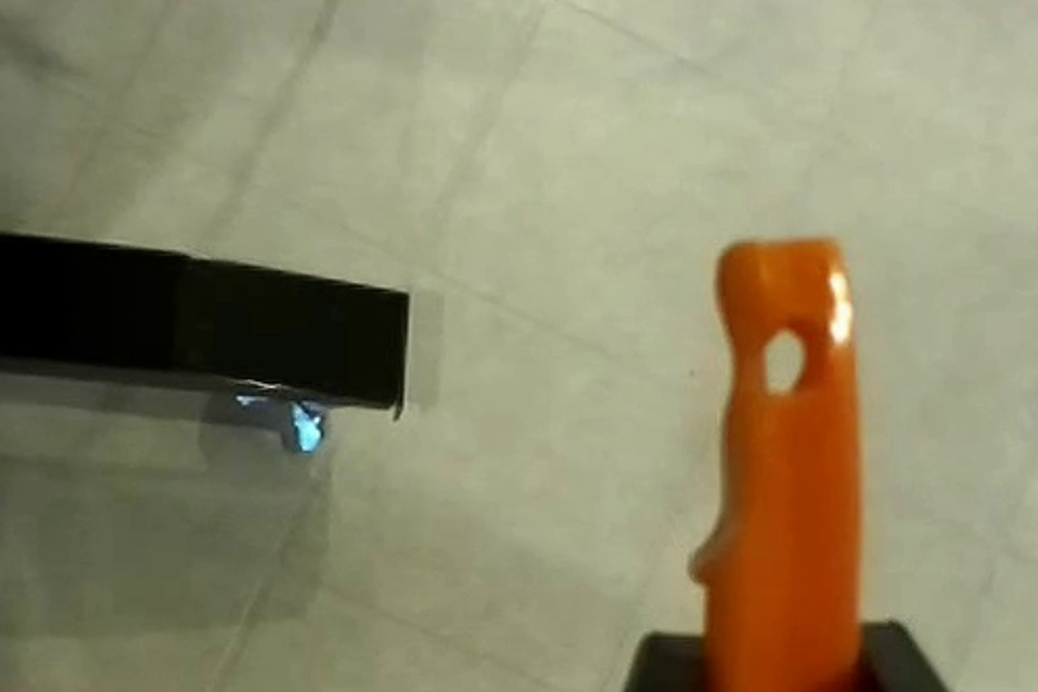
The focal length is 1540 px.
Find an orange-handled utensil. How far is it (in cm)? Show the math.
Pixel: (787, 487)
Edges: (705, 640), (862, 640)
Span in the image = 862 − 705 = 157 px
Physical span ≈ 1.7 cm
Depth = focal length × physical span / span in the image = 1540 × 1.7 / 157 = 16.7 cm
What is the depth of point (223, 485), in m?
1.007
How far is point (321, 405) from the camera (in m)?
0.924
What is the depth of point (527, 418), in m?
1.057
